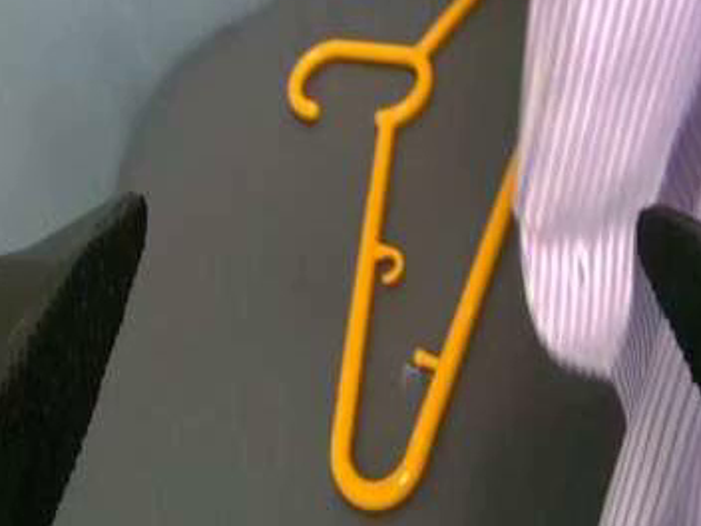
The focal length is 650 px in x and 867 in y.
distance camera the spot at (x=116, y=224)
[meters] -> Roughly 0.114 meters.
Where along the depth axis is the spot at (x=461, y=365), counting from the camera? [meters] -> Roughly 0.348 meters.
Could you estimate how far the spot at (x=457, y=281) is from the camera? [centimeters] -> Roughly 37.2 centimeters.
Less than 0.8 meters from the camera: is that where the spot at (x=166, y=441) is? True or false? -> True.
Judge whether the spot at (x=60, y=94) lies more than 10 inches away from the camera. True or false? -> True.
